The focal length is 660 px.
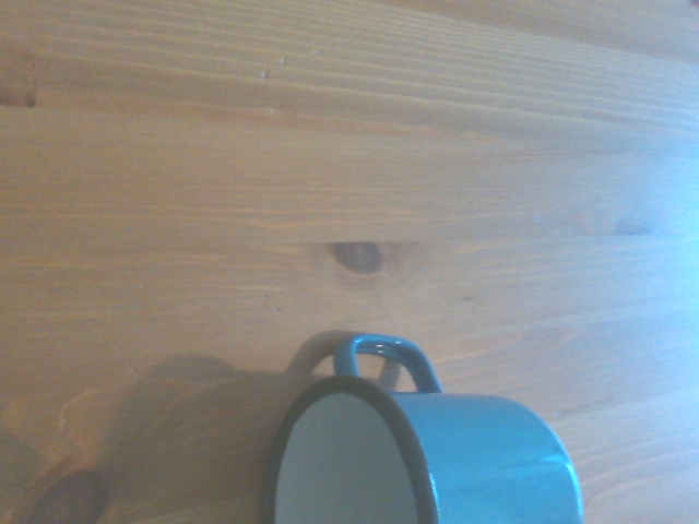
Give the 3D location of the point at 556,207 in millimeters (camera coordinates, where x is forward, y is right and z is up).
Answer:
(346, 110, 33)

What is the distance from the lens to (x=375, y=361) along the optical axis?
0.920 ft

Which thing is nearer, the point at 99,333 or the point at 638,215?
the point at 99,333

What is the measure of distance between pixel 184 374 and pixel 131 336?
0.023 meters

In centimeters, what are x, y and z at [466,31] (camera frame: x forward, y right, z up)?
(32.3, 5.9, 11.7)

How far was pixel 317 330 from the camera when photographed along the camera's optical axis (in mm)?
267

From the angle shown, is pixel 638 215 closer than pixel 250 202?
No

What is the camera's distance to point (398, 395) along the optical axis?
0.703ft

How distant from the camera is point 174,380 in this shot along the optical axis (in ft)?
0.770

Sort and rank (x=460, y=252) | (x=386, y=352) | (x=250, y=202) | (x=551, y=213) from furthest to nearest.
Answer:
(x=551, y=213), (x=460, y=252), (x=386, y=352), (x=250, y=202)

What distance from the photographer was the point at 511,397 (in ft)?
1.052

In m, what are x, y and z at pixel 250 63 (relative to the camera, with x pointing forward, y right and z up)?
(0.260, -0.038, 0.081)

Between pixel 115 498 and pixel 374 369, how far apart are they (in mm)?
111

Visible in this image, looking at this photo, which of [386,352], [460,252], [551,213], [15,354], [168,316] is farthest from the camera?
[551,213]

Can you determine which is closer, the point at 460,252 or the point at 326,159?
the point at 326,159

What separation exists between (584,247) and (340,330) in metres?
0.159

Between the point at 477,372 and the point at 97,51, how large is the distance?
0.209 meters

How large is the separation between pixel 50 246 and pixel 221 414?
83 millimetres

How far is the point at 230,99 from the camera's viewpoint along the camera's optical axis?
0.836 ft

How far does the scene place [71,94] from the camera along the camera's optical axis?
0.737ft

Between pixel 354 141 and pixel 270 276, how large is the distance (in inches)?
2.81

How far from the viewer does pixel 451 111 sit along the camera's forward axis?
313mm

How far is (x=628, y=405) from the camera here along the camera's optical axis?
1.202ft
